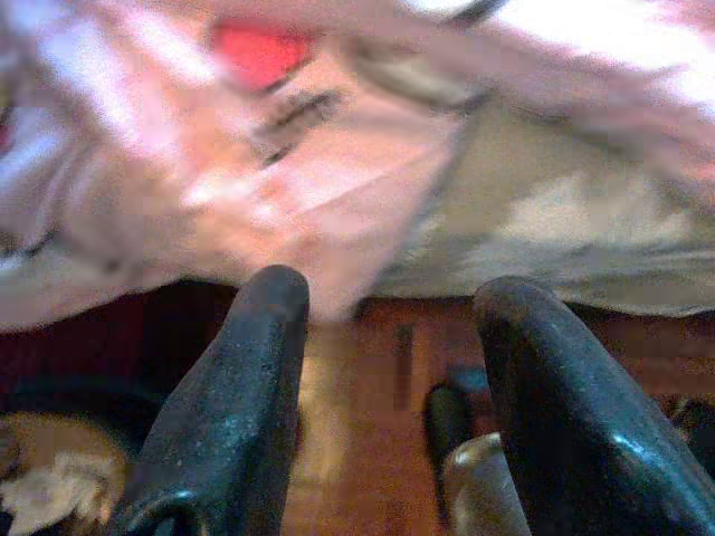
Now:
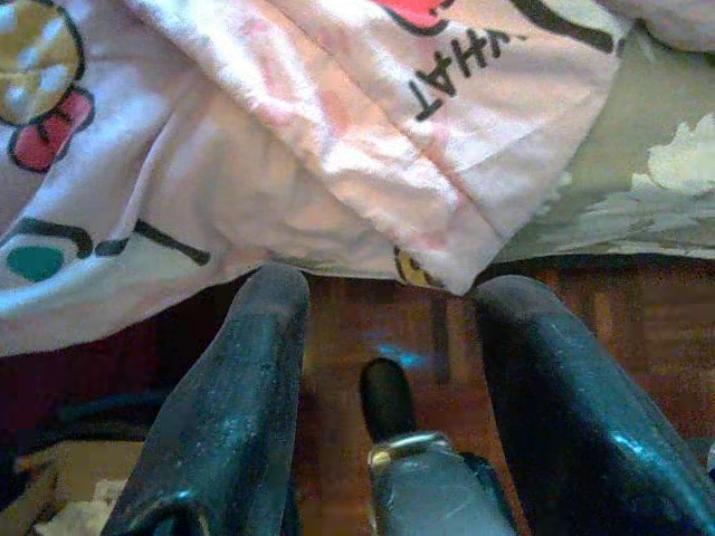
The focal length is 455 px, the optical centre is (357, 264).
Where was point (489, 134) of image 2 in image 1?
[331, 180]
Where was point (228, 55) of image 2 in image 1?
[109, 102]
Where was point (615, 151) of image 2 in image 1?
[477, 202]
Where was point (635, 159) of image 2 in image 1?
[502, 210]
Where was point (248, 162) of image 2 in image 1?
[130, 191]
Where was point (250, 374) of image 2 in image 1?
on the gripper
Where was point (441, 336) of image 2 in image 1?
[406, 363]
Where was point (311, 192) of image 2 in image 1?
[182, 220]
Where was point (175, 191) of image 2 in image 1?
[78, 210]
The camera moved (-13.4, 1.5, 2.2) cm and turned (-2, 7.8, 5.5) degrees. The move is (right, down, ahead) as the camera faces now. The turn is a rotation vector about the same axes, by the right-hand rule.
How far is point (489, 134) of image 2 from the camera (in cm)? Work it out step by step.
In image 1: (331, 180)
Lens distortion: small
Corrected for the turn = (331, 180) rotated by (2, -7.8, -5.5) degrees = (259, 168)
Disparity in x = 259 - 489 = -230 px
Pixels from centre = 259 - 357 = -98 px
Depth = (focal length * move right - pixels from centre * move ahead) / disparity = (455 * (-13.4) - (-98) * 2.2) / (-230) = (-6097 - (-215.6)) / (-230) = -5881.4 / (-230) = 25.6 cm
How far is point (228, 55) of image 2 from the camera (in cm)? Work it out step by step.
In image 1: (109, 102)
Lens distortion: small
Corrected for the turn = (109, 102) rotated by (2, -7.8, -5.5) degrees = (0, 98)
Disparity in x = 0 - 228 = -228 px
Pixels from centre = 0 - 357 = -357 px
Depth = (focal length * move right - pixels from centre * move ahead) / disparity = (455 * (-13.4) - (-357) * 2.2) / (-228) = (-6097 - (-785.4)) / (-228) = -5311.6 / (-228) = 23.3 cm
